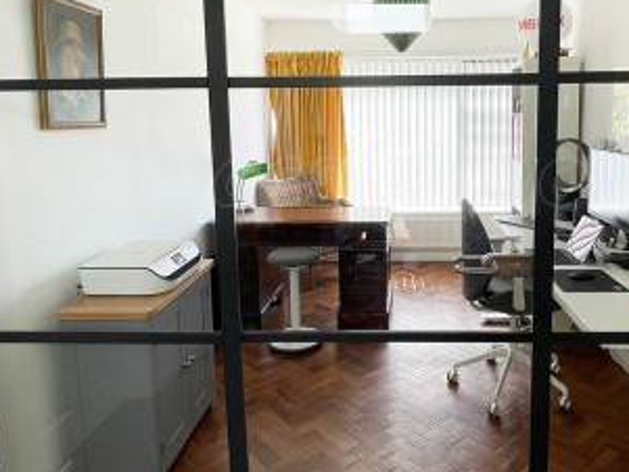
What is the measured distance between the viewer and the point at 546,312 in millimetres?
1636

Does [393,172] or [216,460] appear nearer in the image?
[393,172]

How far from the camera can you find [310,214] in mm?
2226

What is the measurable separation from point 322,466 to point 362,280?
35.4 inches

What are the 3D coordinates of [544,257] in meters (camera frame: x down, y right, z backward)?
(0.07, 0.79, -1.61)

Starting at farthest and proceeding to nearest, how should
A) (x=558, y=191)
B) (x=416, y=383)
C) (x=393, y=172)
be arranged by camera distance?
1. (x=416, y=383)
2. (x=393, y=172)
3. (x=558, y=191)

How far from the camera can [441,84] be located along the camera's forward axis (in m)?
1.58

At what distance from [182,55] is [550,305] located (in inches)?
63.1

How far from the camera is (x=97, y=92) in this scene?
2325 mm

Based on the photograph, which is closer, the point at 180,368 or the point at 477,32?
the point at 477,32

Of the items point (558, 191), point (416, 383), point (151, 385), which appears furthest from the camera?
point (416, 383)

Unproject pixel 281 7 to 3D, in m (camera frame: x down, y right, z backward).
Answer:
(-0.87, -0.11, -1.87)

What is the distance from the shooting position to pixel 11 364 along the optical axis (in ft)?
7.32

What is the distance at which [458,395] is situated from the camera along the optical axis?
2808 millimetres

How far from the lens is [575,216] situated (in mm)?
1823

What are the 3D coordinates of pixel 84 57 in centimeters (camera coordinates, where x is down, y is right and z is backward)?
(-77, -94, -226)

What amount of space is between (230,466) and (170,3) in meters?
1.78

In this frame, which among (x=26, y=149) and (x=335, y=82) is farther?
(x=26, y=149)

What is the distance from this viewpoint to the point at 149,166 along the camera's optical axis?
2.42 metres

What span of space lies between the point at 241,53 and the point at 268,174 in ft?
1.63

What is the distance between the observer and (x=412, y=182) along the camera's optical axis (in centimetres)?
202

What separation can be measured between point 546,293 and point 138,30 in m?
1.97

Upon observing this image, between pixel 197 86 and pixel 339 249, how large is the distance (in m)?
0.95
